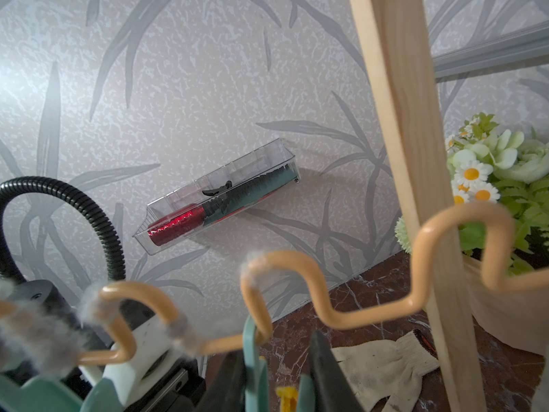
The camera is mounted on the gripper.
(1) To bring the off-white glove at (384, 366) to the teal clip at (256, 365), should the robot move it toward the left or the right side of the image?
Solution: Left.
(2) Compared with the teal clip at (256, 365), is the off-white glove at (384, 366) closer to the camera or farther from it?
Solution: Farther.
